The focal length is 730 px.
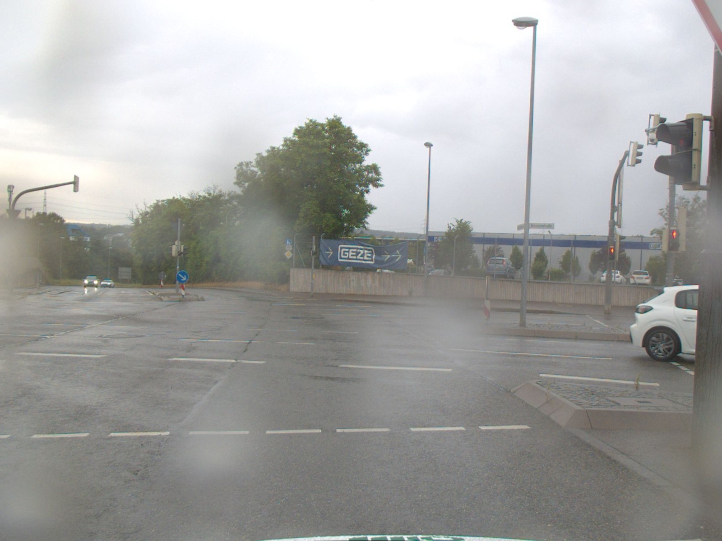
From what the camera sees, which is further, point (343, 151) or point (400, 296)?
point (343, 151)

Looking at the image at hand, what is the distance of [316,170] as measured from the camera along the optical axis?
47070mm

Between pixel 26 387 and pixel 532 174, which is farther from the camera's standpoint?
pixel 532 174

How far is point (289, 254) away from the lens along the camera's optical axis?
156 feet

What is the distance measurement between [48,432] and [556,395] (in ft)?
17.2

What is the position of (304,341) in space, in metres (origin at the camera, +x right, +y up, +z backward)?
(-1.21, -1.44, -15.63)

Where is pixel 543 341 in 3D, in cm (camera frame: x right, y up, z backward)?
(414, -154, -1651)

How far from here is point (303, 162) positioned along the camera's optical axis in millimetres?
46479

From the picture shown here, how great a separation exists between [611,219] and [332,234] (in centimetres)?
2276

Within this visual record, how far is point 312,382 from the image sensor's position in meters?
10.0

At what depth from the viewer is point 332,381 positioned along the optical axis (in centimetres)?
995

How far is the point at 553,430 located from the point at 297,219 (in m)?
45.7

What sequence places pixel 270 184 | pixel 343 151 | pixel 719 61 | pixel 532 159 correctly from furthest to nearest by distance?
pixel 270 184 → pixel 343 151 → pixel 532 159 → pixel 719 61

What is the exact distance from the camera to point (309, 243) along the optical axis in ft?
157

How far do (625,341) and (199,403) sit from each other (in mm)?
9120

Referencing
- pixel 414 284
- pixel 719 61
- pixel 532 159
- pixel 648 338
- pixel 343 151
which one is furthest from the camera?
pixel 343 151

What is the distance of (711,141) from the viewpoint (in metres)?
6.33

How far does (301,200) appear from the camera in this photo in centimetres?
5022

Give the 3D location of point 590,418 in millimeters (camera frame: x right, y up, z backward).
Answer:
(2318, -1429, -7345)

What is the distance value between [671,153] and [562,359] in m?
7.18

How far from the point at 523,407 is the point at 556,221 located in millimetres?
12447

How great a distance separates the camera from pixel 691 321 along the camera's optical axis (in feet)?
44.1

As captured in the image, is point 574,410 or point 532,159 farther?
point 532,159
